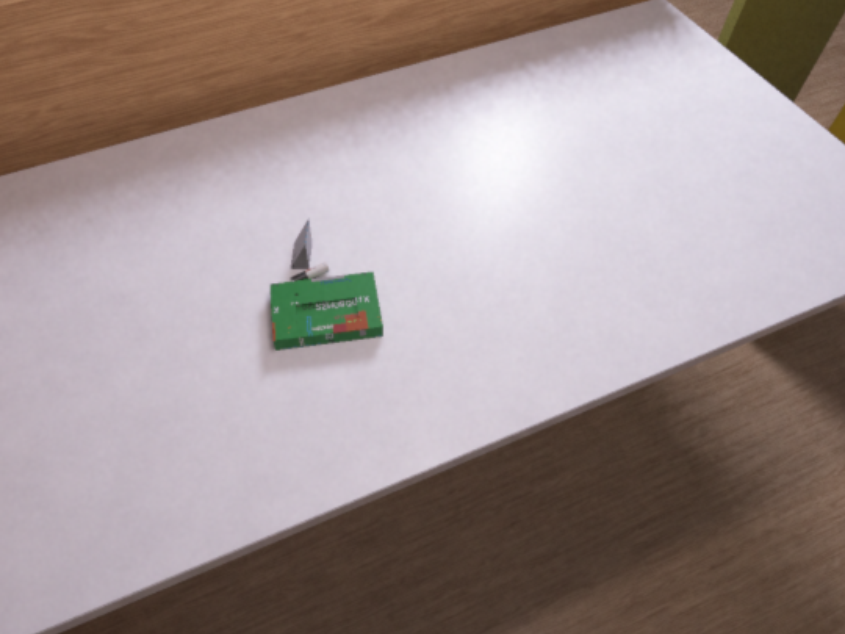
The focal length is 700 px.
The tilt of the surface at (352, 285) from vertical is 90 deg.
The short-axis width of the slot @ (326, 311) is 4.0 cm.
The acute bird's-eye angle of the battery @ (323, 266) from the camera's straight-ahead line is 54 deg.
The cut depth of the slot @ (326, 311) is 0.6 cm.
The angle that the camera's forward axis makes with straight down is 34 deg.
